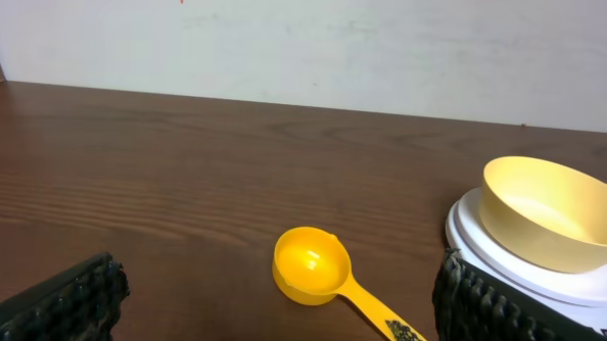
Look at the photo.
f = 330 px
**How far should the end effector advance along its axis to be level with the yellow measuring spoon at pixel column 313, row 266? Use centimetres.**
15.0 centimetres

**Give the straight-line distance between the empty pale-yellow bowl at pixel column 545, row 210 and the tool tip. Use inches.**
13.4 inches

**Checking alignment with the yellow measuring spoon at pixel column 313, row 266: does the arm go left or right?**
right

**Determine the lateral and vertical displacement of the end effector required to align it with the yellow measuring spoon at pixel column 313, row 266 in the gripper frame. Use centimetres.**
2.7 centimetres right, then 14.1 centimetres down

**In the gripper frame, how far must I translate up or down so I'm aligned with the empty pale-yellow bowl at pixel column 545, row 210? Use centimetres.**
11.3 centimetres down

